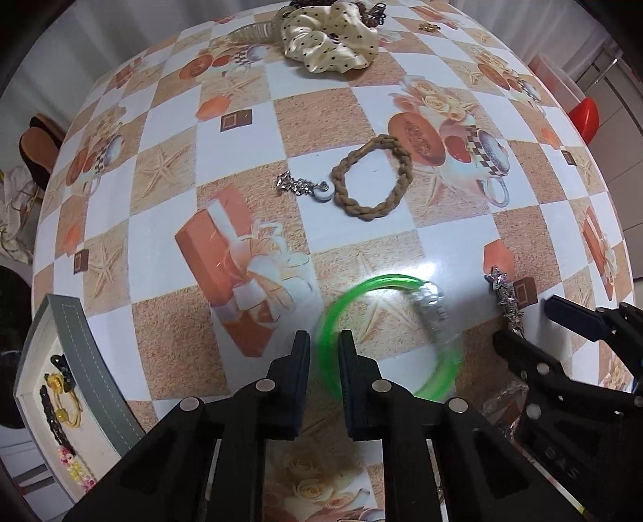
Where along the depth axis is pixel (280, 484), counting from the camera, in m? 0.112 m
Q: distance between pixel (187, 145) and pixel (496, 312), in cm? 24.9 cm
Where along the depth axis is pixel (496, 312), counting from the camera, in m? 0.130 m
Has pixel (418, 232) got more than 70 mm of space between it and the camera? Yes
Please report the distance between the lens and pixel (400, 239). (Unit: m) 0.138 m
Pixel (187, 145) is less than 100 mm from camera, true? No
